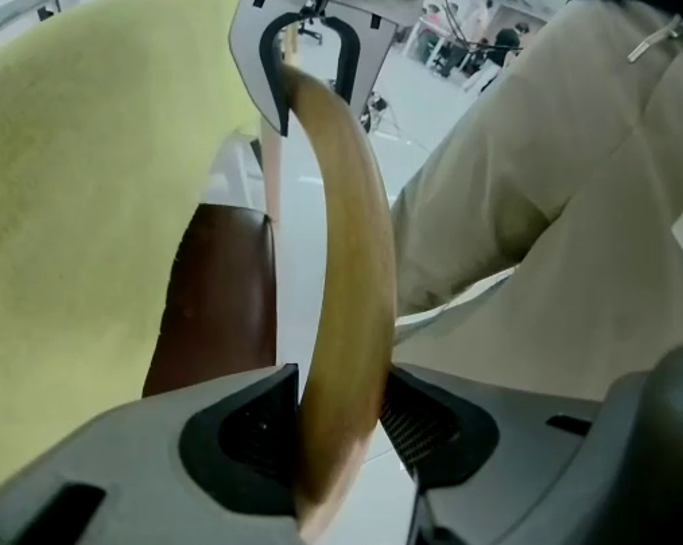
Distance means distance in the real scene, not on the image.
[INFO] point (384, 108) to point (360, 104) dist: 167 centimetres
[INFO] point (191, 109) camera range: 16 centimetres
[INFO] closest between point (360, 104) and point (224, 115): Point (360, 104)
